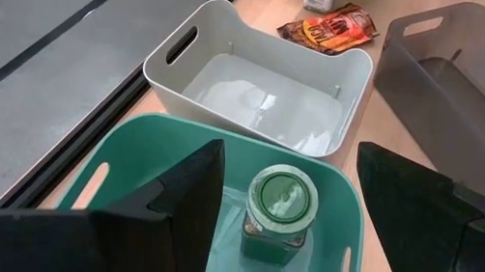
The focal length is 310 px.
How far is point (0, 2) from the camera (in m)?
1.788
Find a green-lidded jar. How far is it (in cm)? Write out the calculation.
Location: (283, 195)
Opposite edges: (246, 207), (312, 221)
Size in pixels = sqrt((312 - 246)**2 + (221 - 207)**2) = 67 px
Real size ~ 4.0 cm
Distance from the camera = focal length * real size / size in pixels = 310 * 4.0 / 67 = 18.5 cm
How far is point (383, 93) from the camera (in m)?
0.378
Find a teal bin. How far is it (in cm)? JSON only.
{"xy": [154, 140], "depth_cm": 27.9}
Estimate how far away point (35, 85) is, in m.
1.430
